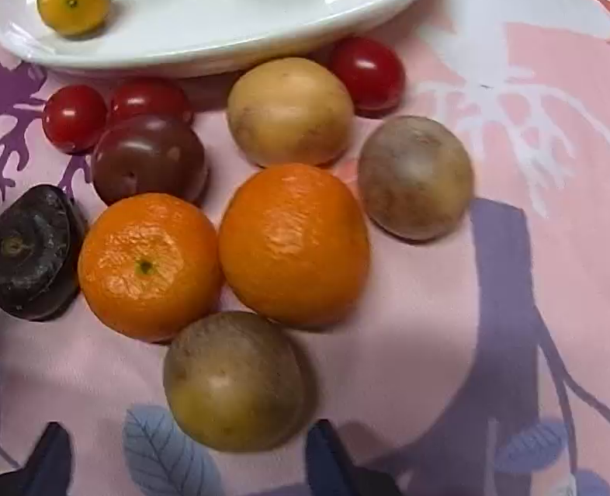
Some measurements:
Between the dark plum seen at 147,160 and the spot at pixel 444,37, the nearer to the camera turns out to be the dark plum seen at 147,160.
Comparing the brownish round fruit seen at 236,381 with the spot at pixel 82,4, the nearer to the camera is the brownish round fruit seen at 236,381.
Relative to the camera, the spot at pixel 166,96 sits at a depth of 17.6 cm.
